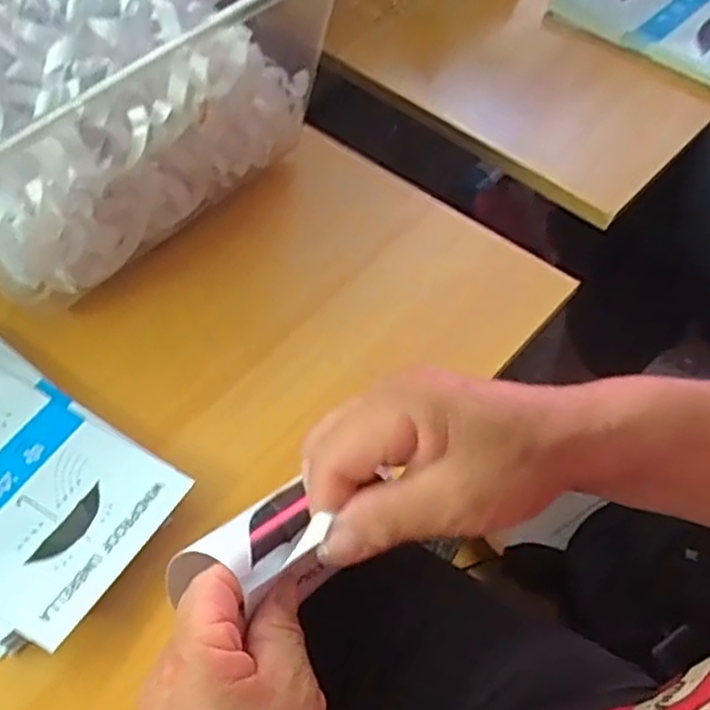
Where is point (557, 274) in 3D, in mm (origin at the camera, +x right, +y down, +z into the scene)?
(140, -48, 564)

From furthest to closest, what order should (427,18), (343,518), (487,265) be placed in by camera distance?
1. (427,18)
2. (487,265)
3. (343,518)

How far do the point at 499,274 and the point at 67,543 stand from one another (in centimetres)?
36.4

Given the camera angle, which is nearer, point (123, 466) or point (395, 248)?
point (123, 466)

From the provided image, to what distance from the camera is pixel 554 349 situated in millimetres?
909

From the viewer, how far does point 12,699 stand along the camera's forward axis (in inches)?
12.30

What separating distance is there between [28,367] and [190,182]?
16.5cm

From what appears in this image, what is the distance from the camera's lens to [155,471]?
0.396 metres

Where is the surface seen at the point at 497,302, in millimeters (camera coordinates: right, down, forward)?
(98, -29, 562)

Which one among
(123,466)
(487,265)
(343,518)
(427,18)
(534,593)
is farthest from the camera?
(427,18)

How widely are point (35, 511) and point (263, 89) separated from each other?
323 millimetres

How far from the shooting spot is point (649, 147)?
2.847ft

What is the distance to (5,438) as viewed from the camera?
398 mm

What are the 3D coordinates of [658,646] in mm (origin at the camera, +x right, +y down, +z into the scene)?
(297, 293, 706)

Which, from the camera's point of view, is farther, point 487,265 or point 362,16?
point 362,16

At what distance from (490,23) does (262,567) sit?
744mm

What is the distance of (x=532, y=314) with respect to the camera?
551 mm

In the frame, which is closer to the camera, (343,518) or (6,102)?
(343,518)

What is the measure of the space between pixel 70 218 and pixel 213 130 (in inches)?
4.65

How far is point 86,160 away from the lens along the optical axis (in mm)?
433

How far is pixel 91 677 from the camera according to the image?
0.322m

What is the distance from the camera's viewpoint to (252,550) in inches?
10.57

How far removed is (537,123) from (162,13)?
0.526 metres
